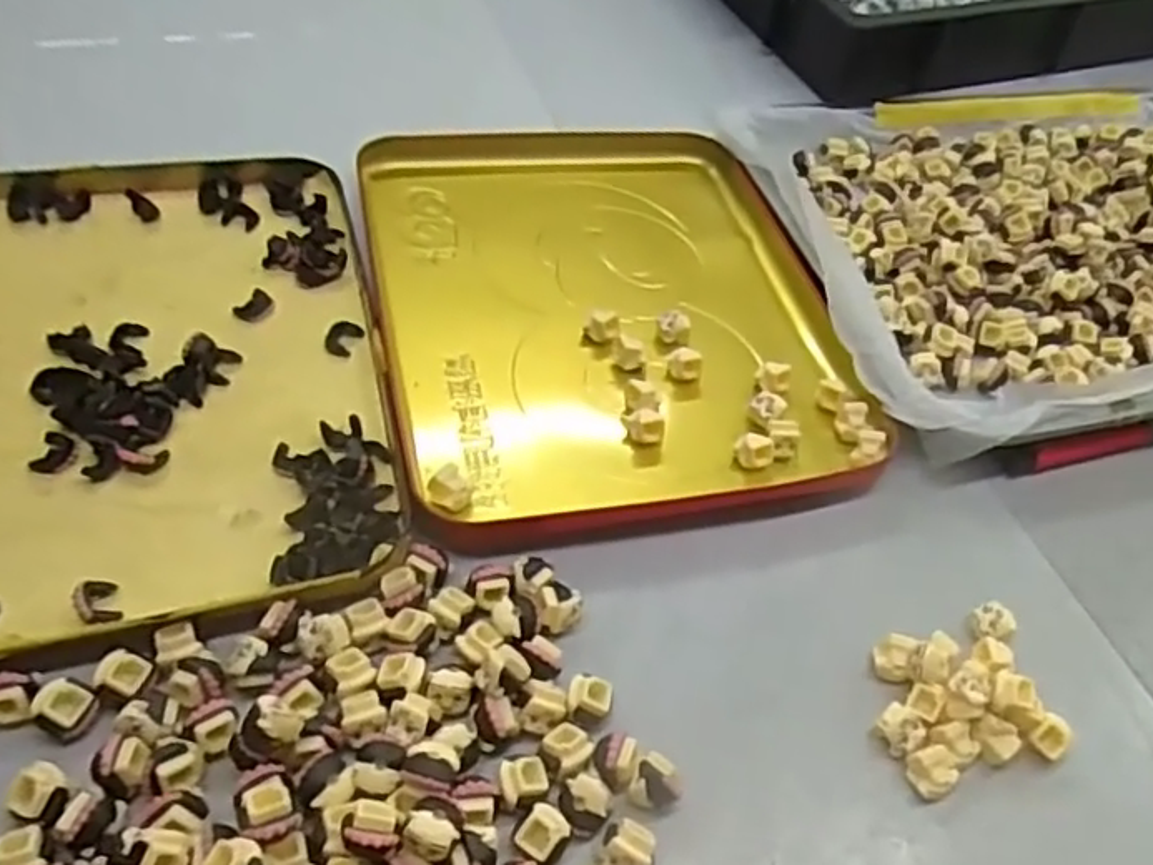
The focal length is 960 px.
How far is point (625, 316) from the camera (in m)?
0.44
